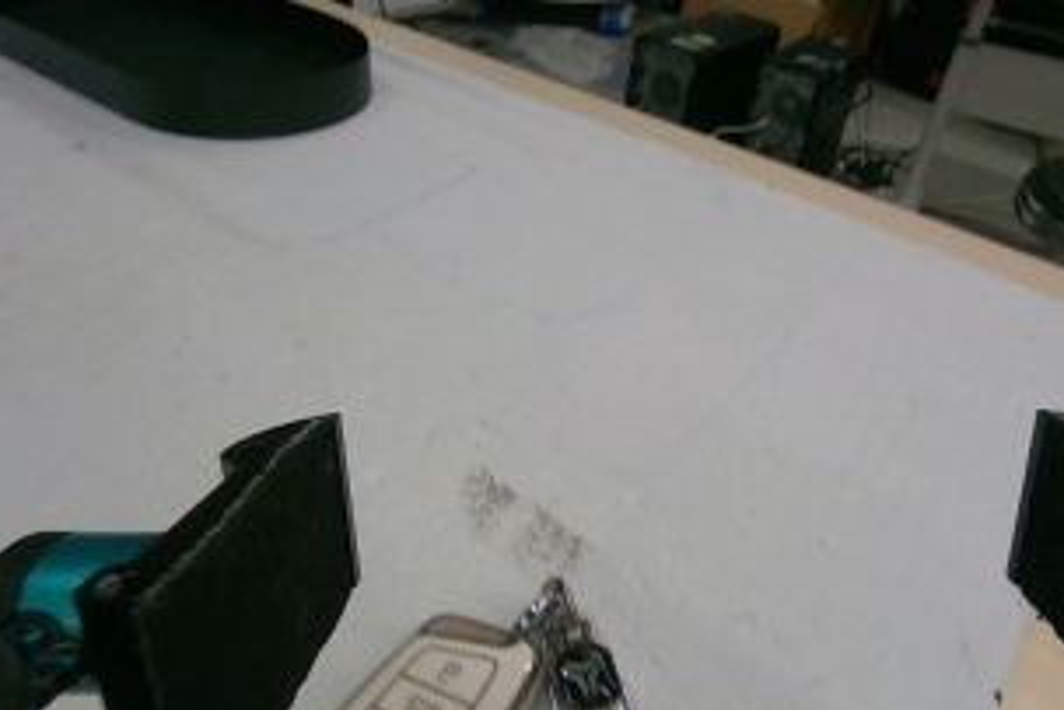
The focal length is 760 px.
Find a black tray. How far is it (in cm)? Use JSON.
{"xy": [239, 57], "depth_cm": 52.6}
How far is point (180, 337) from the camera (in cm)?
29.7
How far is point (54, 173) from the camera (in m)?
0.383
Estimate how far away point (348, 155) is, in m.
0.428
